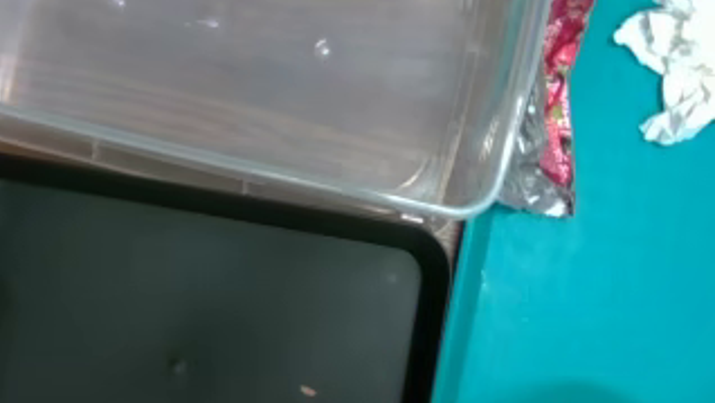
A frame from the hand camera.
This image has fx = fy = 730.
Query: Estimate the distance that separates the point at column 639, row 160 and the point at column 129, row 354. (in mm) Use a full sentence.
Result: The point at column 639, row 160 and the point at column 129, row 354 sit about 308 mm from each other.
Query: what is distance between the point at column 601, row 82 and the point at column 653, row 266
(in mm) Use a full sentence.
Result: distance from the point at column 601, row 82 to the point at column 653, row 266 is roughly 111 mm
Query: Depth of the point at column 450, row 95 from the viewer in mm? Use a full sentence.
Result: Along the camera's viewing axis, the point at column 450, row 95 is 422 mm out.
